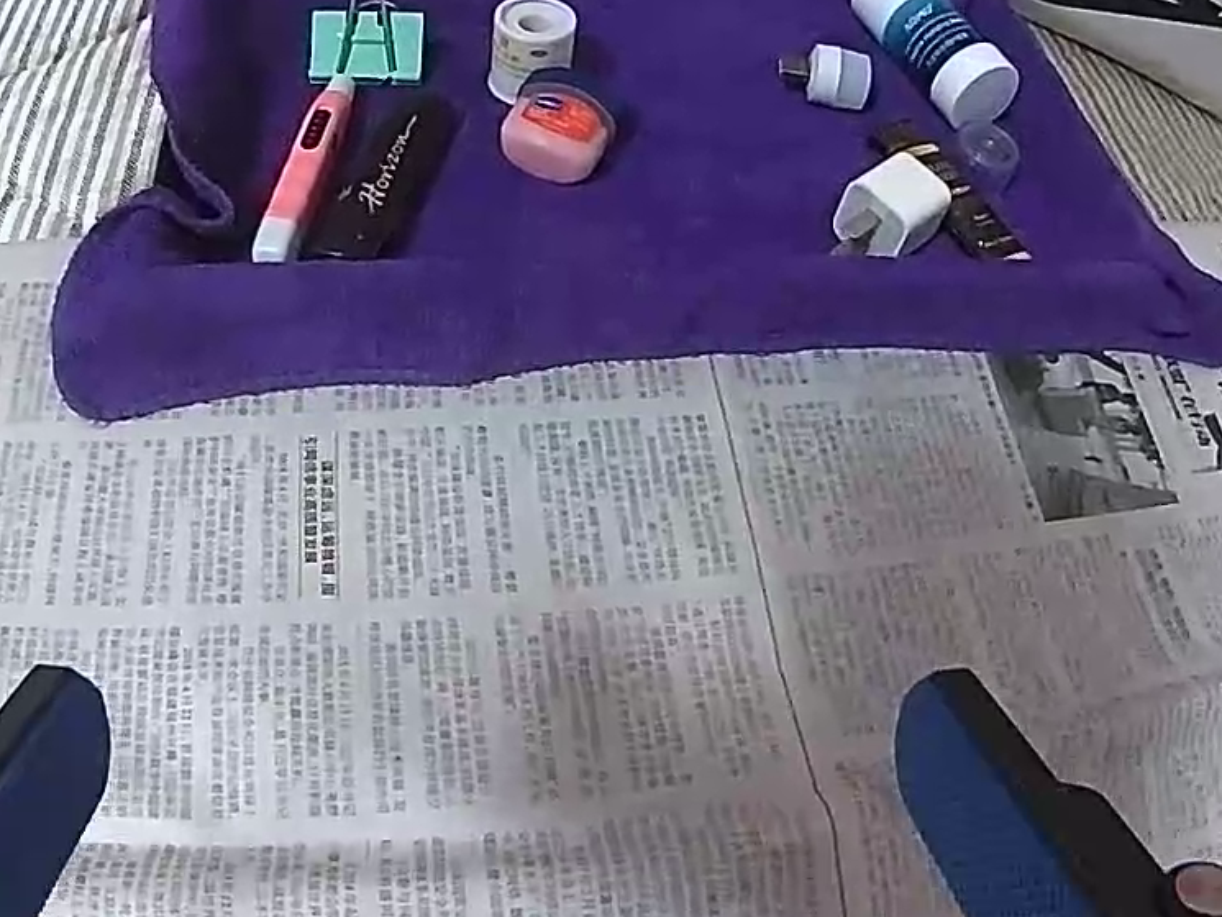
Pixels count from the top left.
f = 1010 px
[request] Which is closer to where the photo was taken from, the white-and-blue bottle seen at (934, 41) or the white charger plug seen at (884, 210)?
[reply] white charger plug
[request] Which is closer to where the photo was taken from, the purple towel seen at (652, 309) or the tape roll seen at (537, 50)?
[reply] purple towel
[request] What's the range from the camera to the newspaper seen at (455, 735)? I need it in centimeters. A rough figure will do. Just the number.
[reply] 23
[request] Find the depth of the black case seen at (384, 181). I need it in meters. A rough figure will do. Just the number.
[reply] 0.31
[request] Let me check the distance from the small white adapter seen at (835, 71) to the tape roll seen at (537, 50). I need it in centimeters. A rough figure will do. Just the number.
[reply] 11
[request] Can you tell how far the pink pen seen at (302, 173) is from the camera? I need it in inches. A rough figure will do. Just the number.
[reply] 12
